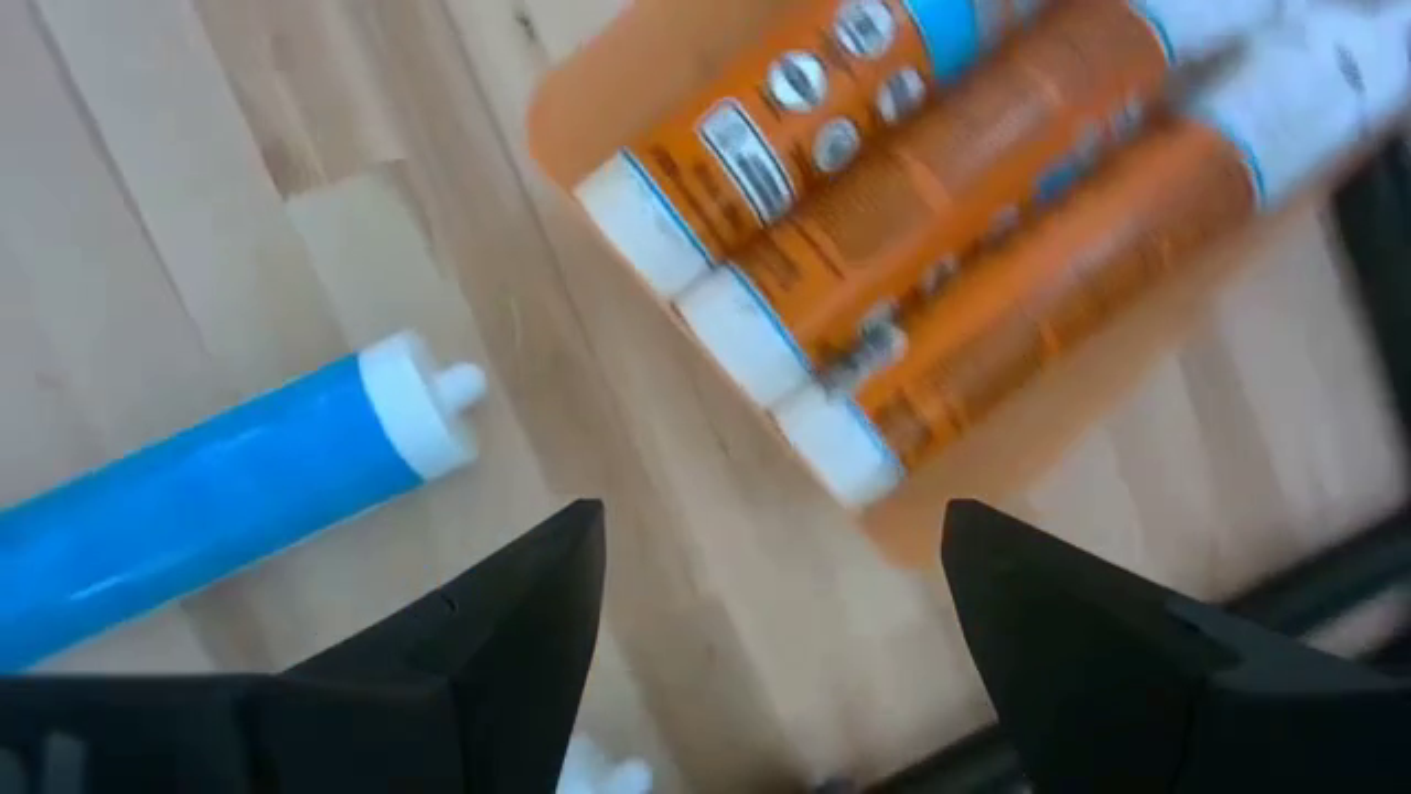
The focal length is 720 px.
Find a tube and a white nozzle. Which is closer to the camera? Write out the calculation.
Tube: pixel (115, 543), depth ≈ 20.5 cm
White nozzle: pixel (464, 376), depth ≈ 23.1 cm
Compare the depths: 20.5 < 23.1
Closer: tube
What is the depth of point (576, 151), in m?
0.264
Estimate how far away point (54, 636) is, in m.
0.206
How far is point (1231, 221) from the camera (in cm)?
22.1
